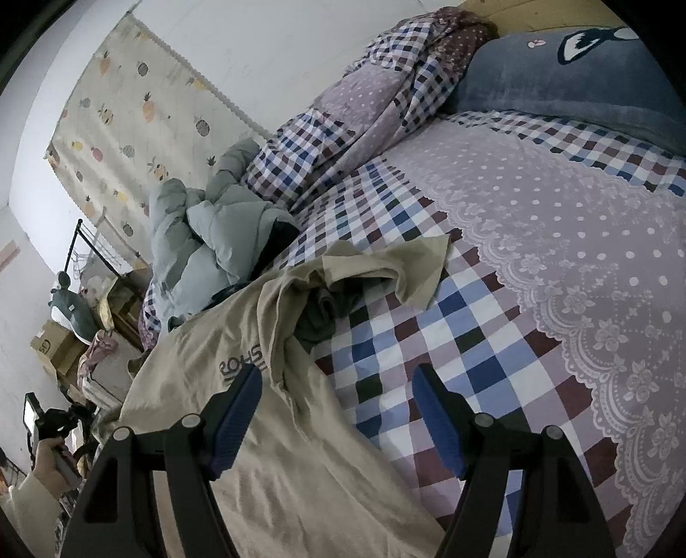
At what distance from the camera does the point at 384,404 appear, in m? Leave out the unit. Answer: 0.199
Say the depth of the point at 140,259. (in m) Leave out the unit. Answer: 1.350
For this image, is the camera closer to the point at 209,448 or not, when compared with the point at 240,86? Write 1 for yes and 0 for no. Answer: 1
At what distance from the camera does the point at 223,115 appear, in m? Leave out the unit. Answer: 0.934
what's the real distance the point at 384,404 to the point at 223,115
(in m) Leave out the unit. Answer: 1.325
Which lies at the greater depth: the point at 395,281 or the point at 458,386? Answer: point at 395,281
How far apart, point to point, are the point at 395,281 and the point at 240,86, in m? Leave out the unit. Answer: 1.209
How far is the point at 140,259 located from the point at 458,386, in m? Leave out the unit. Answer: 1.839
